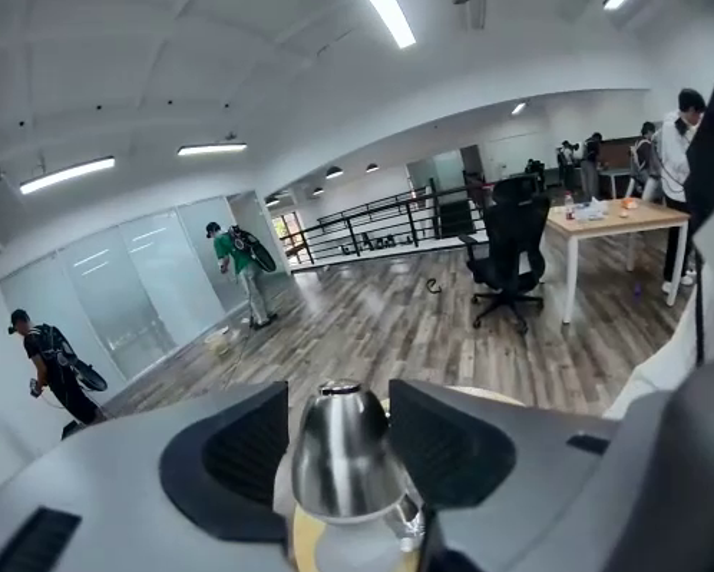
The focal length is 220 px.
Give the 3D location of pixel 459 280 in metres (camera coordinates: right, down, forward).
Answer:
(1.339, -0.066, 2.719)

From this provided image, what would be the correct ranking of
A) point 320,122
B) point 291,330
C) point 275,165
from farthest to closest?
1. point 275,165
2. point 320,122
3. point 291,330

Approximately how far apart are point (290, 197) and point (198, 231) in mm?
2909

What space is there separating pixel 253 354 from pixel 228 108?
4.47 metres

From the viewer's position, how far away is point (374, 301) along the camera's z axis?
2905 millimetres

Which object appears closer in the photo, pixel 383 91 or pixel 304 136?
pixel 383 91

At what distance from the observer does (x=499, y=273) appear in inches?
60.34

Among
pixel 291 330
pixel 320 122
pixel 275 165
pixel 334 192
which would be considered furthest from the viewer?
pixel 334 192

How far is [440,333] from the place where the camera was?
1.97 metres

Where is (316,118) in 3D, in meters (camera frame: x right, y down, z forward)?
(-0.765, -3.355, 3.580)

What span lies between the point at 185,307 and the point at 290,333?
7.900 ft

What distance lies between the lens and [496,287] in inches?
61.70

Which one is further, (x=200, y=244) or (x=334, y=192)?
(x=334, y=192)

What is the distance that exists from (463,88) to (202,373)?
18.625 ft

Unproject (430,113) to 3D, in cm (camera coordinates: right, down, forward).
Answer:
(128.9, -284.3, 294.4)

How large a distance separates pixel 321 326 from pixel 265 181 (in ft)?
13.70

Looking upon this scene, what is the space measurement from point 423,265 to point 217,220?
14.037 feet

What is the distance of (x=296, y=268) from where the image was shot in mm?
5738

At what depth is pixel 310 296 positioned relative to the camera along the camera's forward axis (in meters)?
3.76

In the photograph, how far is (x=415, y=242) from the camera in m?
4.32

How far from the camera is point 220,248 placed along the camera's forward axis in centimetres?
280.1

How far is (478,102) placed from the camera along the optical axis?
255.5 centimetres

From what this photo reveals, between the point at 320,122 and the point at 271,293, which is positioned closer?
the point at 320,122
